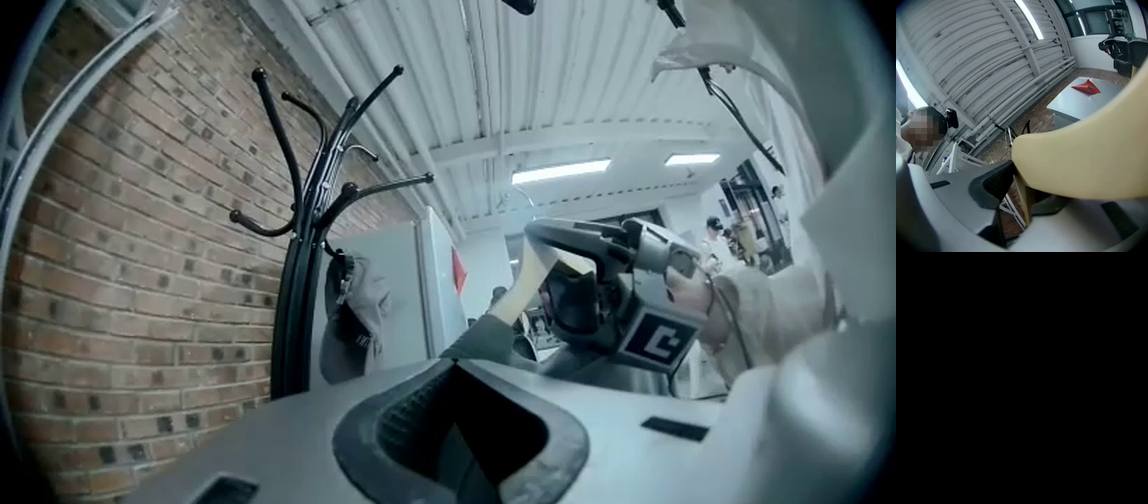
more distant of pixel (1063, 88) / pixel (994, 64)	pixel (1063, 88)
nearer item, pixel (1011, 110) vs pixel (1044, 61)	pixel (1011, 110)
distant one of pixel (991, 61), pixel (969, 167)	pixel (991, 61)
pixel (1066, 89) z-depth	45 centimetres
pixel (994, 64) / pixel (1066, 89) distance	155 centimetres
